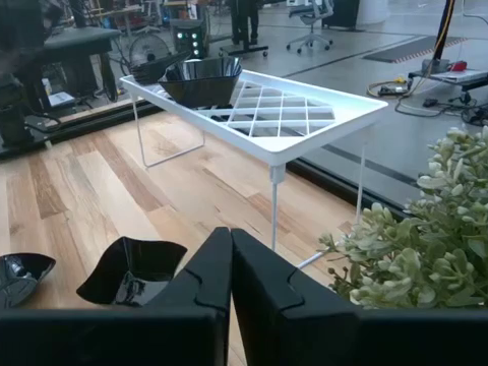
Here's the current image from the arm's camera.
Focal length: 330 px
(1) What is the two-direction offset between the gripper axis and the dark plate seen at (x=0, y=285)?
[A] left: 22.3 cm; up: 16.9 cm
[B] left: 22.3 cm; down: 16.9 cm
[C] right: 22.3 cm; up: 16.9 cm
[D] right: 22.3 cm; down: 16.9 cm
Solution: B
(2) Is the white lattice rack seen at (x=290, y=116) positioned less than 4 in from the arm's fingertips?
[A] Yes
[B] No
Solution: B
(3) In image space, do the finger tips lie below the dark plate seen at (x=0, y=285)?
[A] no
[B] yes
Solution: A
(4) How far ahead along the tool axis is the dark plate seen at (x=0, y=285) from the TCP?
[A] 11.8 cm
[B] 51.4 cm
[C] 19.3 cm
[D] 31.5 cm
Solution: C
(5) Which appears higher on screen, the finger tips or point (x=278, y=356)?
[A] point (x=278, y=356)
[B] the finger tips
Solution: B
